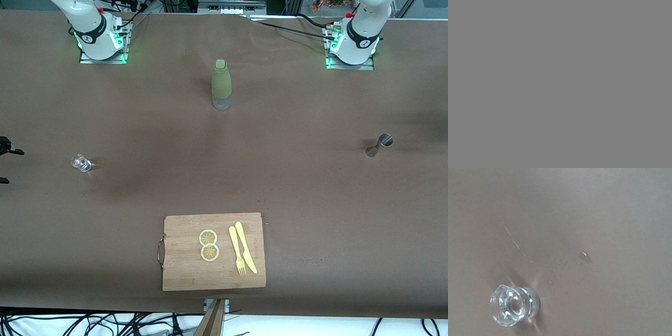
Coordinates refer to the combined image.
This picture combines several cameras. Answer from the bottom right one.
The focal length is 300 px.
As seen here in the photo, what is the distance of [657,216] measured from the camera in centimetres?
38.0

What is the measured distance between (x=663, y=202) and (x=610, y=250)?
0.09 m

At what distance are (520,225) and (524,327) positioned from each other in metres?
0.15

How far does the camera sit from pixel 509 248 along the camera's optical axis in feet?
1.44

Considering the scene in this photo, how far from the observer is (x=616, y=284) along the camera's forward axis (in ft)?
1.27

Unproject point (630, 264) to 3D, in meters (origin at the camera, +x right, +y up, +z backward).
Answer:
(0.088, -0.015, -0.386)

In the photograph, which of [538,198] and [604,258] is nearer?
[604,258]

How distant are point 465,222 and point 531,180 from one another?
130 mm

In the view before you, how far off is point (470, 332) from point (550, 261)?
167mm

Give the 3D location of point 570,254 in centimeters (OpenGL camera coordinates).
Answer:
(1.3, -0.3, -41.0)

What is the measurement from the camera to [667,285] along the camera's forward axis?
37.1 centimetres

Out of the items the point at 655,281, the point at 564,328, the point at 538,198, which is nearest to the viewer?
the point at 655,281

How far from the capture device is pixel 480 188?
18.27 inches

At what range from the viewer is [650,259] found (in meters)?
0.38

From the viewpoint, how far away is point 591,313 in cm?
39.5

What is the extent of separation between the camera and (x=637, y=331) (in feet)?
1.24

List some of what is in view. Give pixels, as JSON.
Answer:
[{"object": "glass", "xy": [513, 306]}]

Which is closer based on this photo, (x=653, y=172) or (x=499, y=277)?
(x=653, y=172)
